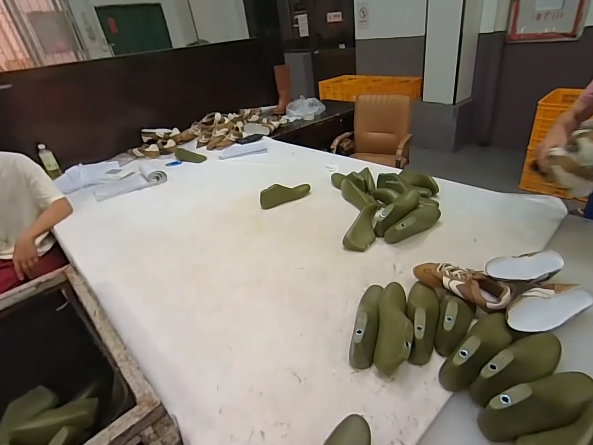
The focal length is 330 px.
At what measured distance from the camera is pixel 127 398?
25.94 inches

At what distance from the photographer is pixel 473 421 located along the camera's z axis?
1.955 feet

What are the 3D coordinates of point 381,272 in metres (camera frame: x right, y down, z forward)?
(0.258, 0.152, 0.992)

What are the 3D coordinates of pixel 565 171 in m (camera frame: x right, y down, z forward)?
(0.691, -0.131, 0.809)

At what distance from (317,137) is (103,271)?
2.05 meters

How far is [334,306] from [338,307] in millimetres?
13

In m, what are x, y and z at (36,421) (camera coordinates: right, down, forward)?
(-0.722, 0.556, 0.982)

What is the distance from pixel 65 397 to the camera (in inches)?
45.96

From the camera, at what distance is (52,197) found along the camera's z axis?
167.4cm

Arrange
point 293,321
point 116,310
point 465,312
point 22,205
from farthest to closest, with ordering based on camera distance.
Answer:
point 22,205
point 116,310
point 293,321
point 465,312

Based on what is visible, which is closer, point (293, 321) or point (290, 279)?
point (293, 321)

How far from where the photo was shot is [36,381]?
111.9 cm

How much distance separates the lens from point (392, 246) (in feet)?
3.63

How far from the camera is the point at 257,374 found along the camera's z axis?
0.77 m

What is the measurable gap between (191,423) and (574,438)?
0.68 metres

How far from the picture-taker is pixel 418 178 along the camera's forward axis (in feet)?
4.55

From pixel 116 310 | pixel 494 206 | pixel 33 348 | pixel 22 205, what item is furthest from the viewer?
pixel 22 205

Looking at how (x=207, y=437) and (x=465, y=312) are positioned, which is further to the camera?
(x=465, y=312)

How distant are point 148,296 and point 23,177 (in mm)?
1129

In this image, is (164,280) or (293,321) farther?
(164,280)

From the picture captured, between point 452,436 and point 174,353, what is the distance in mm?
646

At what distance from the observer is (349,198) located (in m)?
1.43

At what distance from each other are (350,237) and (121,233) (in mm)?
924
